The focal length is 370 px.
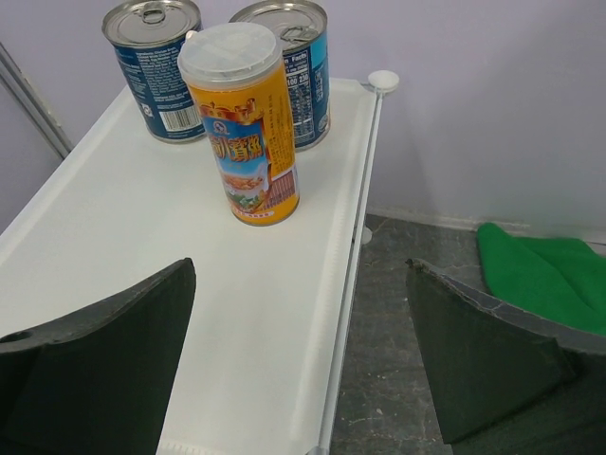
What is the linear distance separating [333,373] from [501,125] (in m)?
0.44

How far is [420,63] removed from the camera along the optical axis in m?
0.47

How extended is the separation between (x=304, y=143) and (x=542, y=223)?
1.644ft

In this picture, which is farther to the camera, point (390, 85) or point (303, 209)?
point (390, 85)

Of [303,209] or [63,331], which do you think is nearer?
[63,331]

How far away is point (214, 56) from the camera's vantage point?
22.4 cm

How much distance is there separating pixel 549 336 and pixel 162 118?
1.209 ft

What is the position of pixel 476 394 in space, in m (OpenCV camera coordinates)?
(0.041, 0.040, 0.087)

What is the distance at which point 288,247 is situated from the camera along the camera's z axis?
0.30m

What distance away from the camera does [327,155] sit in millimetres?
365

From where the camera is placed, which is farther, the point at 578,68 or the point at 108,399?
the point at 578,68

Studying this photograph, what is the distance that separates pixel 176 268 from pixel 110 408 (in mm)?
55

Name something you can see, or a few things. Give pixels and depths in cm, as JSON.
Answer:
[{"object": "green cloth", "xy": [545, 275], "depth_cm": 56.7}, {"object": "orange can", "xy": [243, 123], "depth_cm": 23.9}, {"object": "blue cans", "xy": [156, 69], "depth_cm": 31.9}]

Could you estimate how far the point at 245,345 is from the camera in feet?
0.84

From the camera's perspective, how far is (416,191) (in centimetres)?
63.9

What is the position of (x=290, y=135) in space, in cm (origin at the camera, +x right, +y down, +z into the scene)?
(-0.9, -6.8, 27.4)

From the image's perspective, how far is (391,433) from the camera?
1.592ft

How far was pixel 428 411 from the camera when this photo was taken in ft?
1.63
